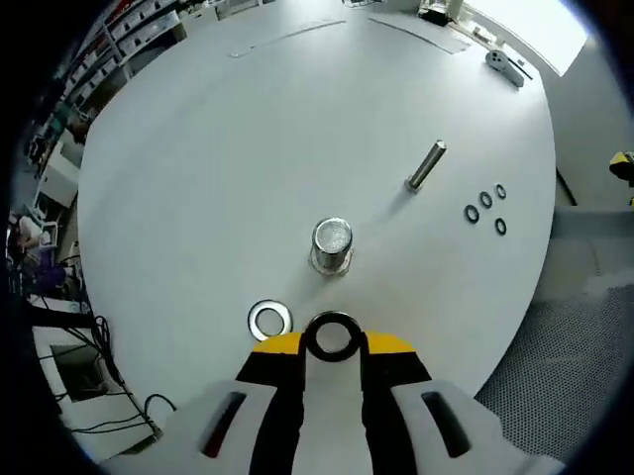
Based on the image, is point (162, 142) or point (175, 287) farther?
point (162, 142)

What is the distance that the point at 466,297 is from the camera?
15.4 cm

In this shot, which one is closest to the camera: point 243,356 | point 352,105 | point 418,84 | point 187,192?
point 243,356

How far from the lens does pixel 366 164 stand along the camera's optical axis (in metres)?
0.182

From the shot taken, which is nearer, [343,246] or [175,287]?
[343,246]

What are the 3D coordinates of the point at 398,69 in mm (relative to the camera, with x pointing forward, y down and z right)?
(232, -264, 109)

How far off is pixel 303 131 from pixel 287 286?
0.151 m

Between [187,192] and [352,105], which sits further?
[352,105]

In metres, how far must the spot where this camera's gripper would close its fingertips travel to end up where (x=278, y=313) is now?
0.045

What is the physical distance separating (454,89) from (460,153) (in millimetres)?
161

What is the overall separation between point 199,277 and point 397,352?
0.535 feet

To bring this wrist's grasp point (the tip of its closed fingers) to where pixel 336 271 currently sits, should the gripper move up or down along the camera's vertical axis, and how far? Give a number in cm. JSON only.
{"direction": "up", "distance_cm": 2.7}

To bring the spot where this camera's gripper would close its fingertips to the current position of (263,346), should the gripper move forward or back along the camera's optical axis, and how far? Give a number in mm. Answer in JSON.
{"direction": "back", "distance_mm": 32}

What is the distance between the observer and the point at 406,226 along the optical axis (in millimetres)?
169

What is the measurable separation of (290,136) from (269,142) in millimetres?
22

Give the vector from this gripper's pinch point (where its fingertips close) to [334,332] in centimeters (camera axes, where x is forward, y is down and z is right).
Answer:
(2.3, 2.1, 0.7)

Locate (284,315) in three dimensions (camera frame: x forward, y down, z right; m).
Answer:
(0.150, 0.058, -0.034)

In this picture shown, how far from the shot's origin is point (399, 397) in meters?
0.055

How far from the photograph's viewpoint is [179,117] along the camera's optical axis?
0.205m

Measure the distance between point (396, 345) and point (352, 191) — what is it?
0.128 meters

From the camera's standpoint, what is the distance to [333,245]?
97 millimetres

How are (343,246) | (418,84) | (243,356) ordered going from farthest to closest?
(418,84)
(243,356)
(343,246)

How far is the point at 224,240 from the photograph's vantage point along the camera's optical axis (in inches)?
6.42

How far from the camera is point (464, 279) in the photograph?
0.158 metres

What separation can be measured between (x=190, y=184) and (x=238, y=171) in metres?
0.057

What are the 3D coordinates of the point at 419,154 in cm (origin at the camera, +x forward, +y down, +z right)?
(18.7, -8.6, 9.3)

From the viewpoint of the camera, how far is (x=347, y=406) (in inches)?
5.17
